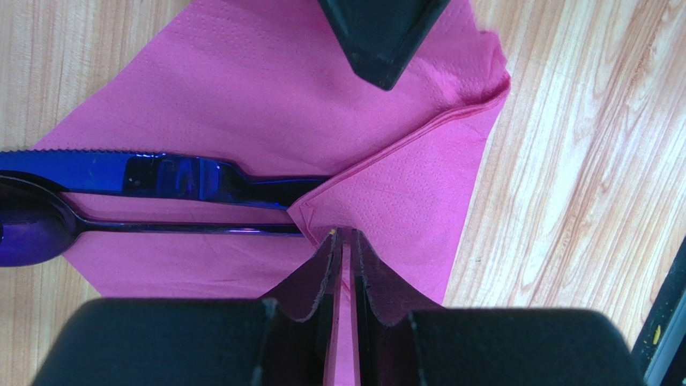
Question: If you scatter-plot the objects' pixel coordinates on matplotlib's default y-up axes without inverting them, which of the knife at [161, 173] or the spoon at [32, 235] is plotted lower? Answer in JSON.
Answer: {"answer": "the knife"}

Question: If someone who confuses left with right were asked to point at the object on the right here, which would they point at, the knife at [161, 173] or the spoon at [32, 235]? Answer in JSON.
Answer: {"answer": "the spoon"}

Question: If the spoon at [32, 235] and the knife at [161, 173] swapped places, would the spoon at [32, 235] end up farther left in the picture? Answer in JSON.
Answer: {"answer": "no"}

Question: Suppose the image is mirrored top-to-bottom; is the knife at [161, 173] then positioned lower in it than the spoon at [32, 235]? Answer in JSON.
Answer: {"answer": "yes"}

